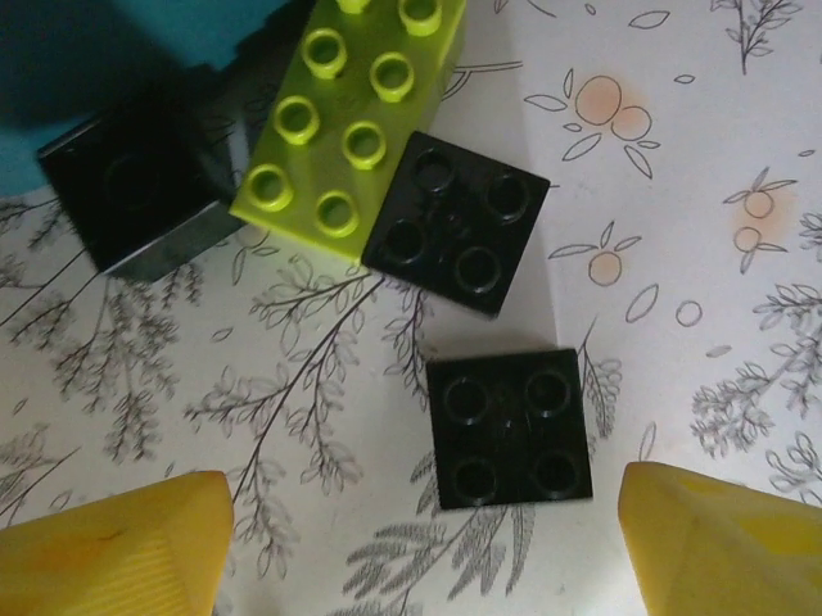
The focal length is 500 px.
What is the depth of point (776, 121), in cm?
12.1
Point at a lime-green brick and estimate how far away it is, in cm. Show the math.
Pixel: (303, 185)
Endpoints: (283, 79), (410, 133)
Apparent span = sqrt((410 - 283)^2 + (133 - 79)^2) = 138 px
Physical span ≈ 3.1 cm
Depth = focal length * physical span / apparent span = 500 * 3.1 / 138 = 11.2 cm
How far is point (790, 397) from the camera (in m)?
0.118
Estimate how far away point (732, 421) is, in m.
0.118
